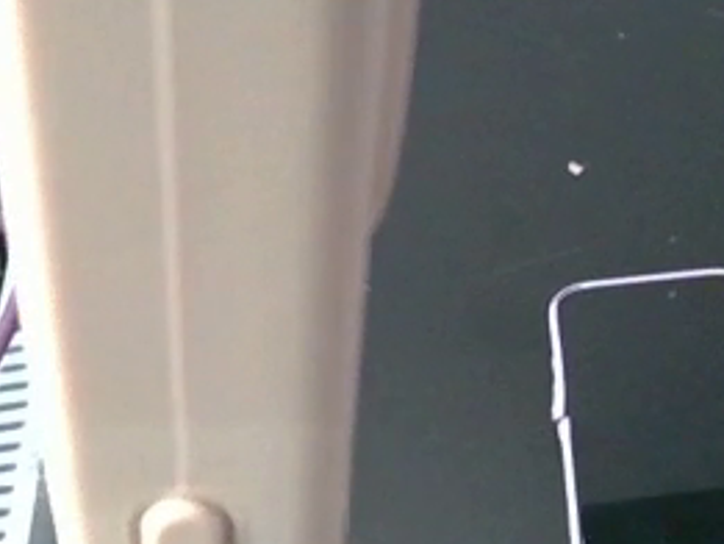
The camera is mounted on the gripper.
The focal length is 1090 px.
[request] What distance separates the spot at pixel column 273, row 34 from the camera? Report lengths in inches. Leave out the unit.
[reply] 1.5
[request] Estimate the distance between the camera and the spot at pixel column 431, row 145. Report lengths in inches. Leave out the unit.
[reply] 20.9
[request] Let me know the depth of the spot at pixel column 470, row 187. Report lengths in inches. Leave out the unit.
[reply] 20.0
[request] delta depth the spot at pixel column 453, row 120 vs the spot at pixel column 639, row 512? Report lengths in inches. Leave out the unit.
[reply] 6.1
